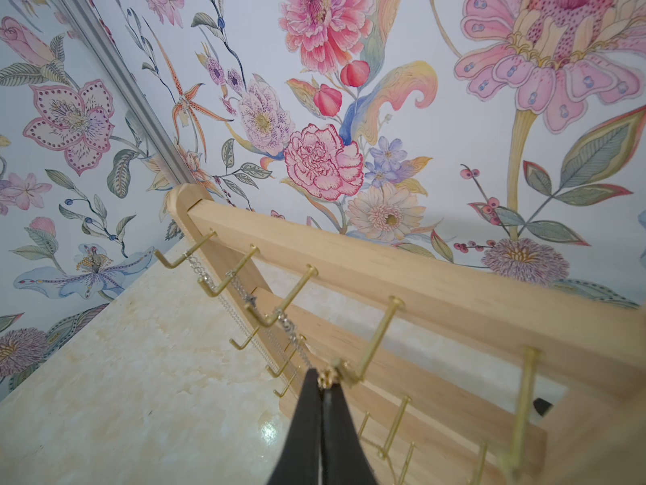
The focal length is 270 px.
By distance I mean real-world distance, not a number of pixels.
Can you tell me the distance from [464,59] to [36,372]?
2.667ft

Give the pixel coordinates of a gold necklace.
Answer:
(329,375)

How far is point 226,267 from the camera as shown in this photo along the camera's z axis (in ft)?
0.637

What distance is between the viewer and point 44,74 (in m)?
0.479

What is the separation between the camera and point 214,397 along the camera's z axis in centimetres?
38.2

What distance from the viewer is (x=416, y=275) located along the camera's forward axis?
3.57 inches

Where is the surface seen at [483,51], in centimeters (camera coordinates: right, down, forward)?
(14.5, -16.1, 24.0)

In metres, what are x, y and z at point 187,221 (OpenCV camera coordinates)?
(-0.086, -0.013, 0.170)

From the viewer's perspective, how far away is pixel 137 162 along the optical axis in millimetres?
628

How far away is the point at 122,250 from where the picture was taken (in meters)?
0.642

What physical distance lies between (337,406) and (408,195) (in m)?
0.341

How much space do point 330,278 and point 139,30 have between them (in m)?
0.600

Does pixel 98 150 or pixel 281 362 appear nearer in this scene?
pixel 281 362

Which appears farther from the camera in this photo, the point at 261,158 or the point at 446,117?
the point at 261,158

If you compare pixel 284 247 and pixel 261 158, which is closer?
pixel 284 247

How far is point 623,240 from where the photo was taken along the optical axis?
28.1cm

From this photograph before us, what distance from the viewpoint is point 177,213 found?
0.167 m

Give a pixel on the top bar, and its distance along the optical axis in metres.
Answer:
[403,269], 0.094 metres

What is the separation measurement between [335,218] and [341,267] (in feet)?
1.316
